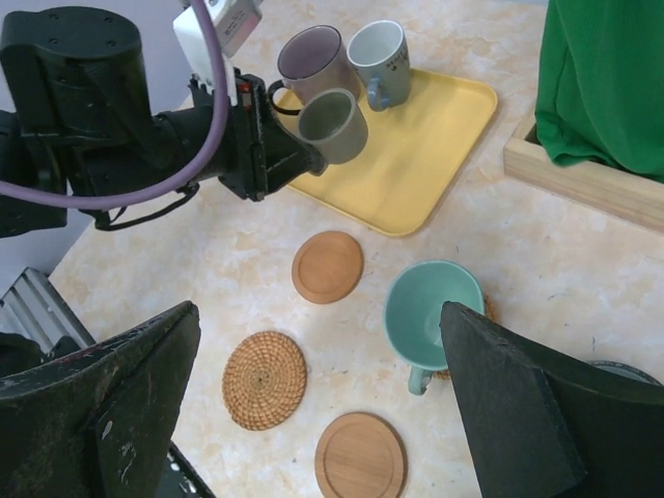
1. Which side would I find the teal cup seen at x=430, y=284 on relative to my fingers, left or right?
right
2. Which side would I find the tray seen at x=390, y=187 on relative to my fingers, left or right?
right
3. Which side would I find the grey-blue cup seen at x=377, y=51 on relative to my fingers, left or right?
right
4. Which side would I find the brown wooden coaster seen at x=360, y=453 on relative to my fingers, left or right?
right
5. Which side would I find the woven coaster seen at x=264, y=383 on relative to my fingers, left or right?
left
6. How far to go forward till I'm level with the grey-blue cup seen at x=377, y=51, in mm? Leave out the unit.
424
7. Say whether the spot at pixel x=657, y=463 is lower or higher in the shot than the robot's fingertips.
lower
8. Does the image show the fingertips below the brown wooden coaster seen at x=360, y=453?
no
